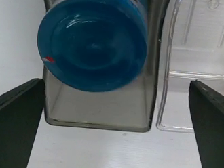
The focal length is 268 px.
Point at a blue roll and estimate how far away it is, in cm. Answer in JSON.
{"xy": [93, 42], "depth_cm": 15.4}
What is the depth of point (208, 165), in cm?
11.5
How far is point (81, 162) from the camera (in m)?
0.335
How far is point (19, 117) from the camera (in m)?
0.117
